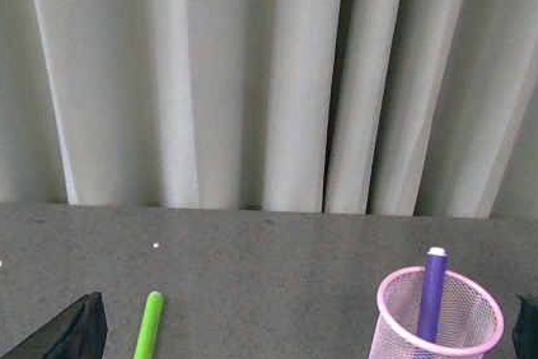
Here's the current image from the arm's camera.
Looking down from my wrist, is the purple pen off to my left?
No
How far away along the pointing direction is the purple pen from the gripper fingertips (centimetres)? Digits only.
24.6
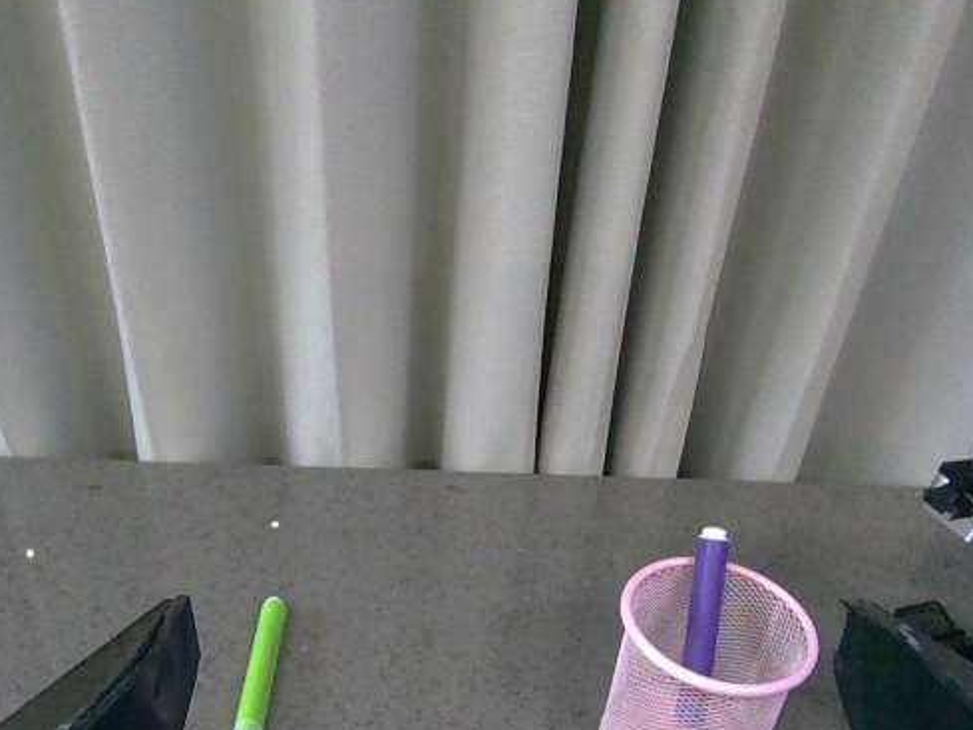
Looking down from my wrist, is the purple pen off to my left?
No
How far away along the pointing direction is the purple pen from the gripper fingertips (centimetres)? Digits only.
24.7
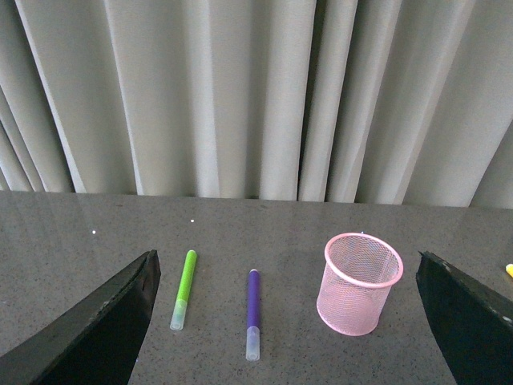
Looking down from my wrist, is the purple pen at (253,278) off to my left?
Yes
How far away along the pointing direction is the purple pen from the gripper fingertips (centimetres)? Digits only.
26.4
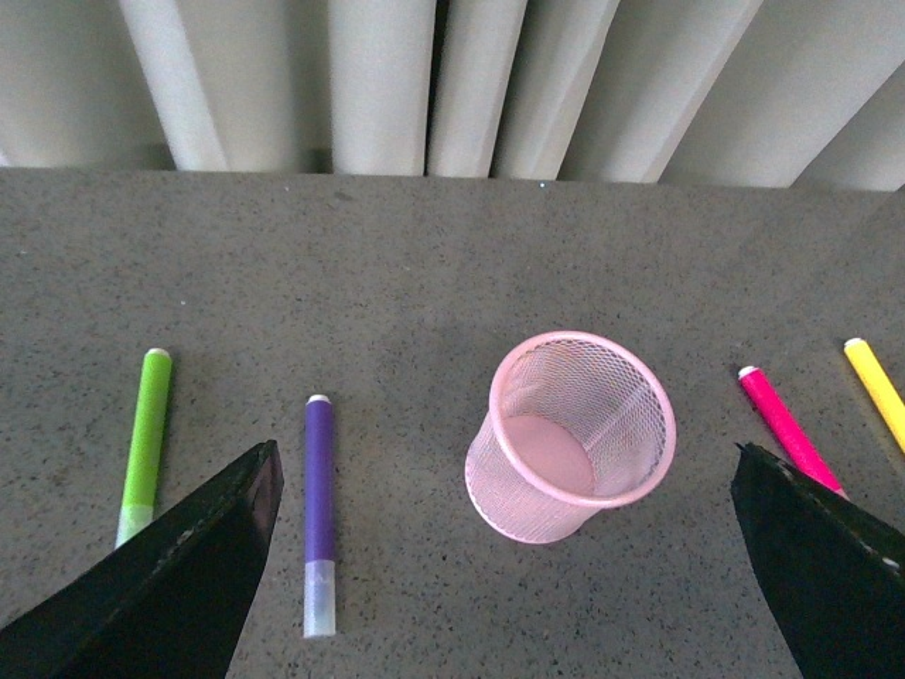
Looking down from my wrist, is the purple pen at (318,410) off to my left?
Yes
How far away along the pointing direction is the purple pen at (318,410) from the gripper fingertips (centimetres)? Digits only.
19.6
